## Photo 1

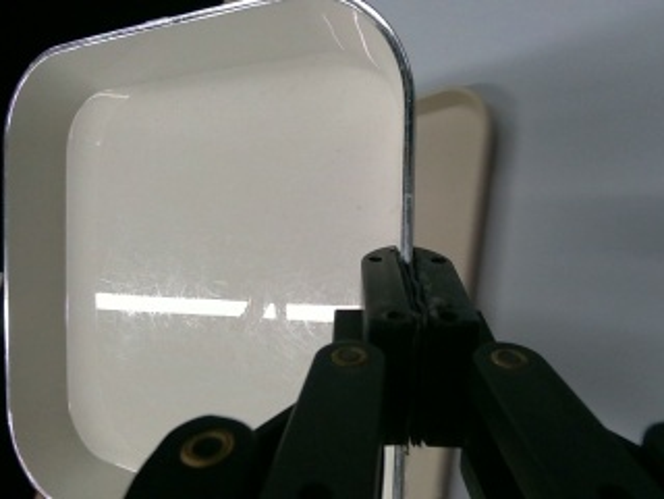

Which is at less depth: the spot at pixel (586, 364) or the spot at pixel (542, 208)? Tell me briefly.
That's the spot at pixel (586, 364).
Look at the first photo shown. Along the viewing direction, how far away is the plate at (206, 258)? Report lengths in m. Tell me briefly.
Its depth is about 0.180 metres.
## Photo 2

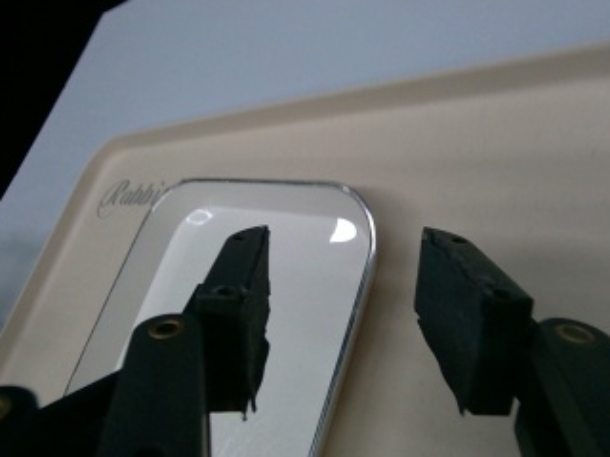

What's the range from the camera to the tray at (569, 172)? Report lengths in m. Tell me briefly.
That's 0.138 metres.
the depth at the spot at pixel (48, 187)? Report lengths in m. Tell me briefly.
Estimated at 0.409 metres.
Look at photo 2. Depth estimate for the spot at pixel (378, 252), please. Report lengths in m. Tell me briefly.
Roughly 0.167 metres from the viewpoint.
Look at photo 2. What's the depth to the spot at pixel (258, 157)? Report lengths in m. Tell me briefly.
Close to 0.236 metres.
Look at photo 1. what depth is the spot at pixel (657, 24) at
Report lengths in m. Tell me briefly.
Roughly 0.181 metres.
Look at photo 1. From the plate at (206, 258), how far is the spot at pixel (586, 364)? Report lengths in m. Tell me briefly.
About 0.159 metres.
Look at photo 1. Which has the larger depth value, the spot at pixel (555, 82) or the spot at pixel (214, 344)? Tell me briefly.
the spot at pixel (555, 82)
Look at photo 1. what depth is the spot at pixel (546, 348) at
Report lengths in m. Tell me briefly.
About 0.192 metres.
